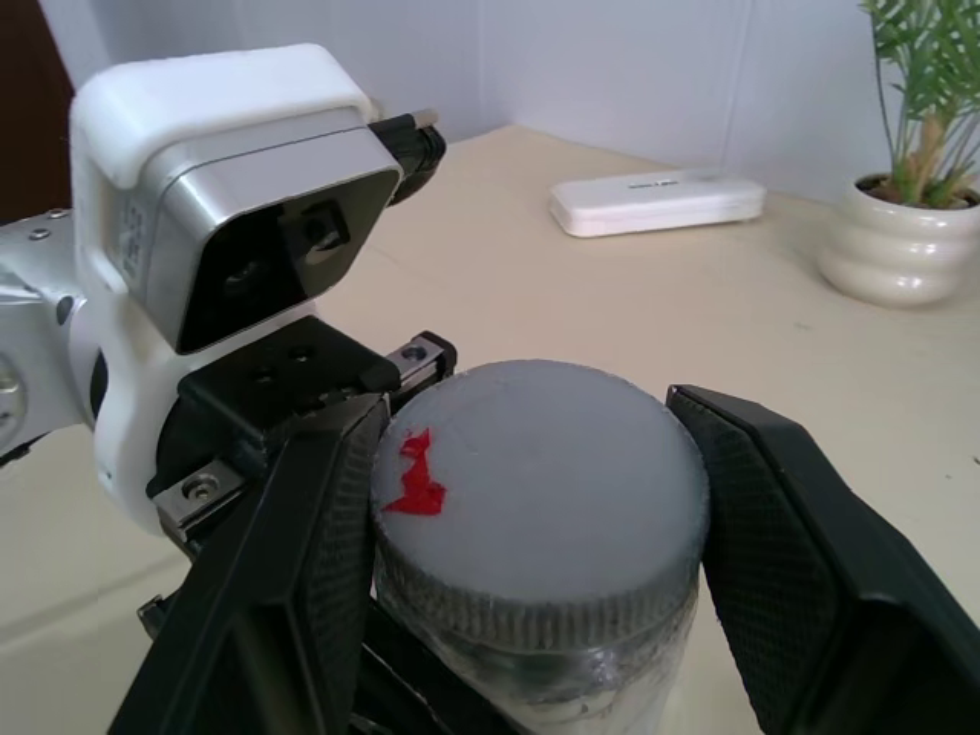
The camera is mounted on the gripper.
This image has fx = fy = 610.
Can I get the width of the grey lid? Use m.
0.045 meters
